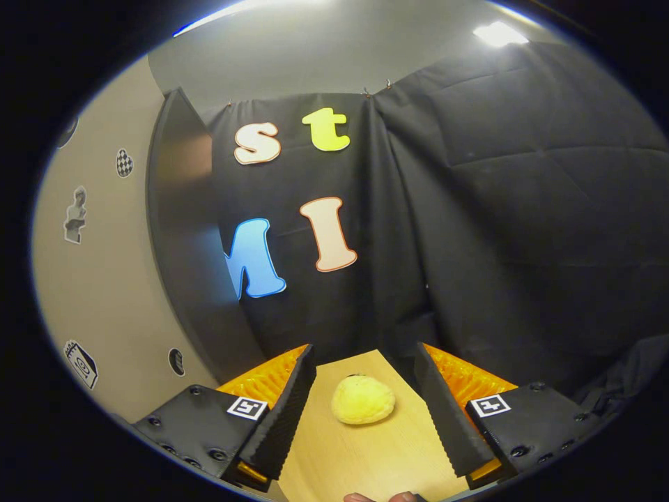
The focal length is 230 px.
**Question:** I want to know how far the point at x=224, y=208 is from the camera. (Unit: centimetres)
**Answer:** 32.1

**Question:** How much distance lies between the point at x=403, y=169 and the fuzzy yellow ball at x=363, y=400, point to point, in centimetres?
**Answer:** 39.8

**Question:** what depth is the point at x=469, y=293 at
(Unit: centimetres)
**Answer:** 30.1

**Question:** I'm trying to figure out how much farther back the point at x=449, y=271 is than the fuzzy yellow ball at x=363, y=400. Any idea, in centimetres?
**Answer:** 14.7

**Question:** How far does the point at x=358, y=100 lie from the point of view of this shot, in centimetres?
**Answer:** 38.3

